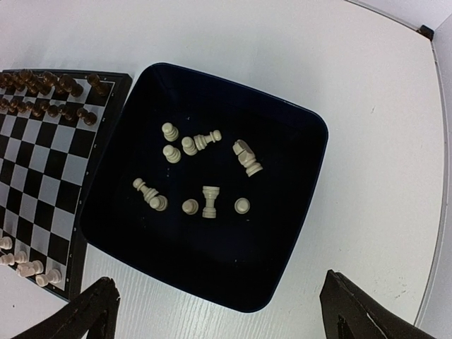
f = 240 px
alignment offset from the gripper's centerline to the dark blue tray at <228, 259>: Right: 0.010 m, down: 0.098 m.
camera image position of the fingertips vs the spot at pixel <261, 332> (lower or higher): Higher.
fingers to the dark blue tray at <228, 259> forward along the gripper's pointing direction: 0.110 m.
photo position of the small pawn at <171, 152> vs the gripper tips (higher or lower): Higher.
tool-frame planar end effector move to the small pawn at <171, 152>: Left: 0.045 m, up: 0.001 m.
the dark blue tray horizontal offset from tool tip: Right: 0.010 m.
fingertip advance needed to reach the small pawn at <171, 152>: 0.155 m.
